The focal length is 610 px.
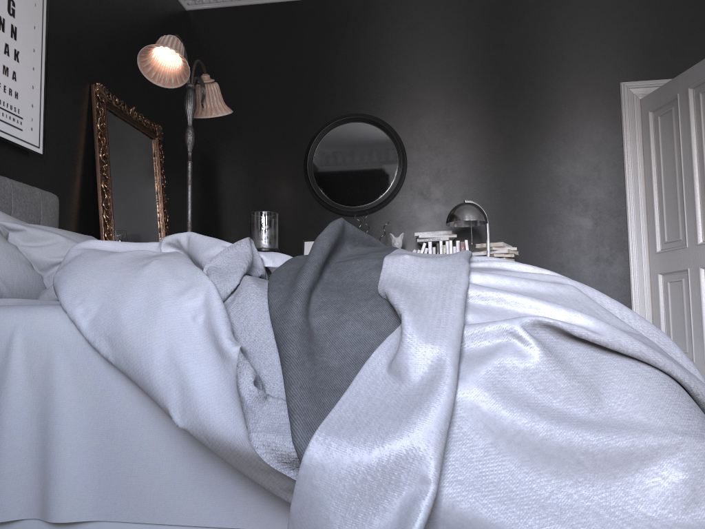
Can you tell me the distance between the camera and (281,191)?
18.1 feet

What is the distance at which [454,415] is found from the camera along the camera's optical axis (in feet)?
3.72

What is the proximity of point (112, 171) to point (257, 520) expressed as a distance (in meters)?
3.42

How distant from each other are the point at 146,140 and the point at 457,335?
13.9ft

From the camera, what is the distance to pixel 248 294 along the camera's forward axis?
150 cm

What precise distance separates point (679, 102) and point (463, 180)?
173 cm

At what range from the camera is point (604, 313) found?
4.54ft

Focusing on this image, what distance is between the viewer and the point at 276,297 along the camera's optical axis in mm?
1407

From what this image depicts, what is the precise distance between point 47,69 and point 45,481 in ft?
9.47

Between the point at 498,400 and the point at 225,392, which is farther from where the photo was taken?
the point at 225,392

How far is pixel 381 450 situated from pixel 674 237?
445 centimetres

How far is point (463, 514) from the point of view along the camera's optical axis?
3.50 feet

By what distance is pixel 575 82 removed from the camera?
523 centimetres

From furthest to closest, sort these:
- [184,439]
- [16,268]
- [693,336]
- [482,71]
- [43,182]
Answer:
[482,71] > [693,336] > [43,182] > [16,268] > [184,439]

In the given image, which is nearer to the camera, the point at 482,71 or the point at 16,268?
the point at 16,268

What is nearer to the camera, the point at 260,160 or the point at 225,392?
the point at 225,392

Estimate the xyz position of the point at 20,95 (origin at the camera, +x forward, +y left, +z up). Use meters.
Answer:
(3.37, 1.83, 1.00)

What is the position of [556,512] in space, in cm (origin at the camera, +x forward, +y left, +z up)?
(107, -36, -42)

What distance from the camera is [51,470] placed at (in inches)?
59.4

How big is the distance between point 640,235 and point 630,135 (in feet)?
2.76

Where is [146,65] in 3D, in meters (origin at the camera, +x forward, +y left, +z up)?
(3.78, 1.28, 1.31)

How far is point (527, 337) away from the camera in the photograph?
120 cm

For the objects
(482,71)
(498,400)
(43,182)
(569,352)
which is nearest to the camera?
(498,400)
